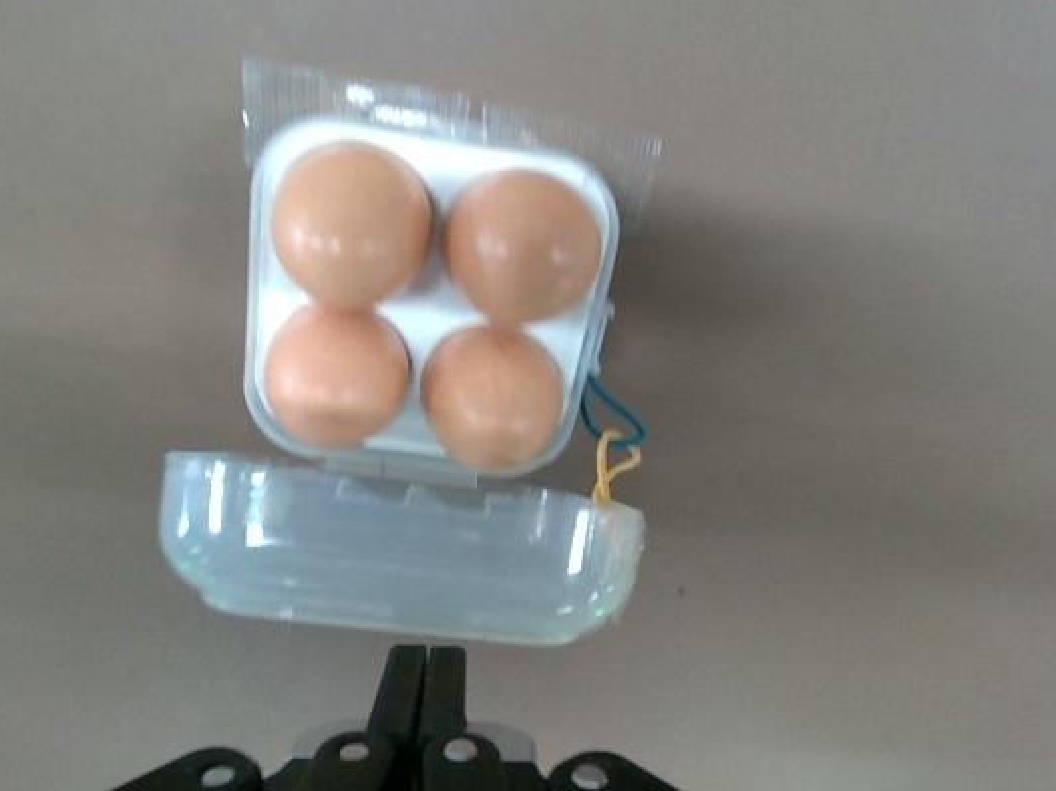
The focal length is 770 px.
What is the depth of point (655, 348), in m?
0.269
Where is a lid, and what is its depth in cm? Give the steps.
Position in the image: (500, 563)
Opposite edges: (390, 631), (406, 483)
Apparent size = √((406 − 390)² + (631 − 483)²) = 149 px
Real size ≈ 4.5 cm
Distance = focal length × real size / apparent size = 770 × 4.5 / 149 = 23.3 cm
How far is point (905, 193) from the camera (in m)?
0.252
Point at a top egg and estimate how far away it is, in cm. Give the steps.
Position in the image: (522, 233)
Opposite edges: (444, 246), (599, 246)
Apparent size = 599 − 444 = 155 px
Real size ≈ 4.2 cm
Distance = focal length × real size / apparent size = 770 × 4.2 / 155 = 20.9 cm
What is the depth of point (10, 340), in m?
0.256
